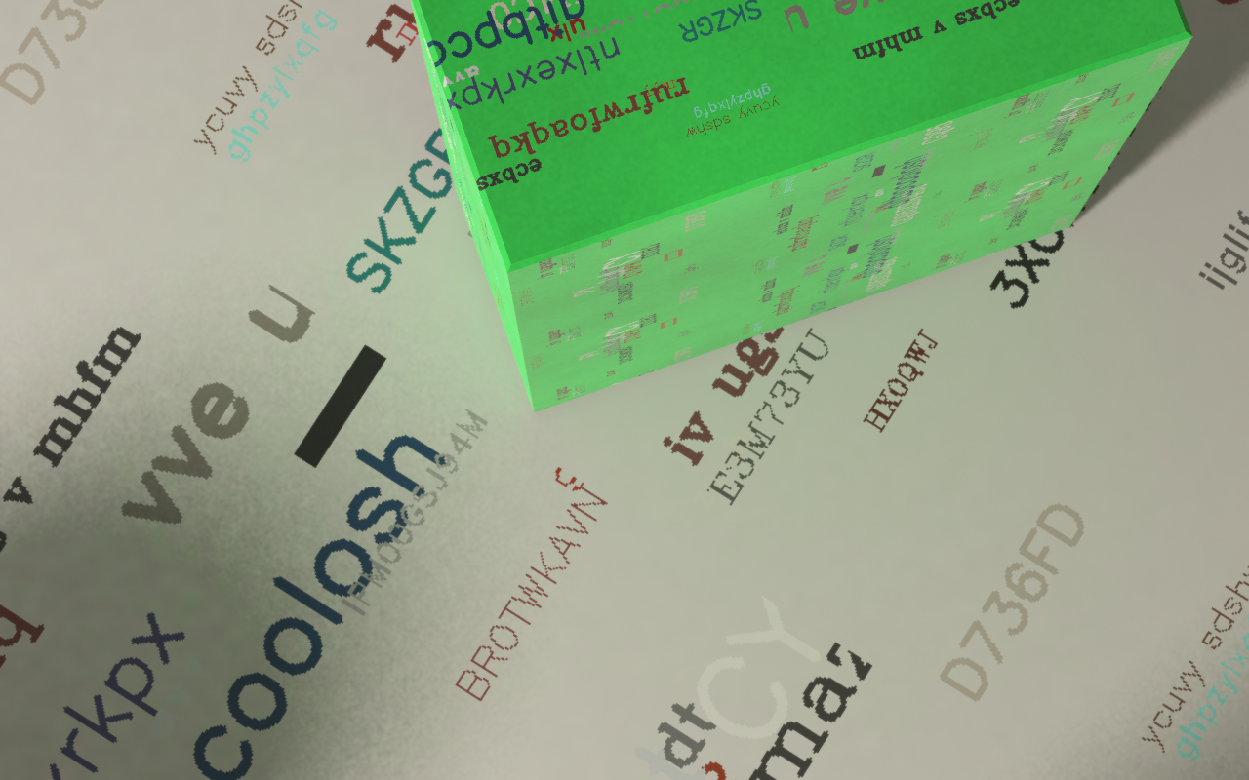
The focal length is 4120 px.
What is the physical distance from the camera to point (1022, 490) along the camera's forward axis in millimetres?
679

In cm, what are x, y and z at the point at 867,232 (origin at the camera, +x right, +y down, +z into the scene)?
(3.6, -2.3, 60.8)

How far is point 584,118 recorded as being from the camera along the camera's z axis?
1.746 feet

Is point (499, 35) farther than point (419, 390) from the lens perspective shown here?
No

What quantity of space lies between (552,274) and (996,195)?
9.8 cm

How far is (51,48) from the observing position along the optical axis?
68.8 centimetres

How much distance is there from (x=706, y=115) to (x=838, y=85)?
18 mm

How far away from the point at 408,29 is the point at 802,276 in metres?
0.096

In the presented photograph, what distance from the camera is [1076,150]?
599 millimetres

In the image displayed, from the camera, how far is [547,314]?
1.895 feet

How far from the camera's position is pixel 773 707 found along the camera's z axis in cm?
67.4

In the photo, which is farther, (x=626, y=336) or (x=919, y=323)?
(x=919, y=323)

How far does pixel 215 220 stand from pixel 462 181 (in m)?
0.082

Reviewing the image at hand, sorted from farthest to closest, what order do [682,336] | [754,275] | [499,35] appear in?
[682,336] → [754,275] → [499,35]

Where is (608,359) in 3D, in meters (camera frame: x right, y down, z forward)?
(-0.003, -0.005, 0.646)

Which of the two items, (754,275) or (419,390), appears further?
(419,390)

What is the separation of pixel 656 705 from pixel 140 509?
9.1 cm

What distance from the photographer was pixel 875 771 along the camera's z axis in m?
0.673

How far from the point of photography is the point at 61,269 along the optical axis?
683 mm

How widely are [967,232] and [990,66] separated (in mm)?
114

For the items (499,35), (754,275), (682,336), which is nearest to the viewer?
(499,35)

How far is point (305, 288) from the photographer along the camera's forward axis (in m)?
0.683

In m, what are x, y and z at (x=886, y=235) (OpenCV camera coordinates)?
(0.039, -0.023, 0.618)
